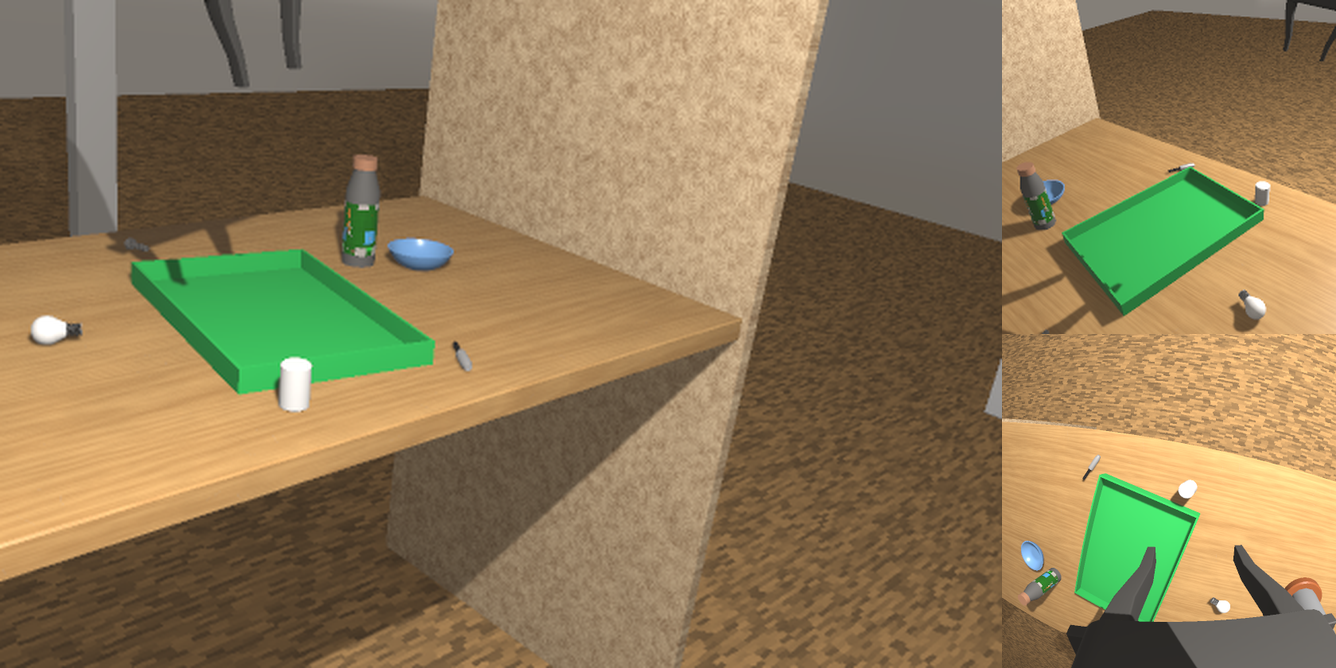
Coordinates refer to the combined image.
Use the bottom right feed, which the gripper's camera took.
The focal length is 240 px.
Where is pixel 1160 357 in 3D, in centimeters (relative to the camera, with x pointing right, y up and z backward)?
(-5.4, 70.3, -103.3)

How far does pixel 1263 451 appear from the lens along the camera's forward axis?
1013mm

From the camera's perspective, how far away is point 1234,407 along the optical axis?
1004mm

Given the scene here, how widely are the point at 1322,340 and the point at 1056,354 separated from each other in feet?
4.800

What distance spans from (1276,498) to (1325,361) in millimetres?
962

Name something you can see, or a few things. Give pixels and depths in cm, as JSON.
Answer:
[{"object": "tray", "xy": [1128, 540], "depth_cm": 49.7}, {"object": "bottle", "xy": [1039, 586], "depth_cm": 49.6}, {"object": "bulb", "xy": [1220, 605], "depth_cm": 45.6}, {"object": "plug", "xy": [1092, 465], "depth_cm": 47.3}, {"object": "cylinder", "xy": [1187, 489], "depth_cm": 40.4}, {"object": "bowl", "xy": [1032, 555], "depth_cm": 58.5}]

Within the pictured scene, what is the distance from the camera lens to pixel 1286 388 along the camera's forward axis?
92.4 centimetres

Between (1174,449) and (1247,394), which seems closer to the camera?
(1174,449)

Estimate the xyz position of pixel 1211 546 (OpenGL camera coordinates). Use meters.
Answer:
(0.083, -0.090, -0.459)

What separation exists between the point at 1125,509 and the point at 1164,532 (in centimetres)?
9.2

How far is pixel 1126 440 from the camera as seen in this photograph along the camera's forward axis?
0.456m

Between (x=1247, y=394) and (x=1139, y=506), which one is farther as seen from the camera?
(x=1247, y=394)

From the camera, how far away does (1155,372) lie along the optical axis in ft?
3.457

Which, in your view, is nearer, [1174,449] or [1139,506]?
[1174,449]

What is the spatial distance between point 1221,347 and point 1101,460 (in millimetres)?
886

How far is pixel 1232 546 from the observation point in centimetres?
44.9

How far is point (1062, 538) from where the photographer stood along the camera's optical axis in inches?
21.52

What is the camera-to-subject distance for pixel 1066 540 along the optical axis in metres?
0.544
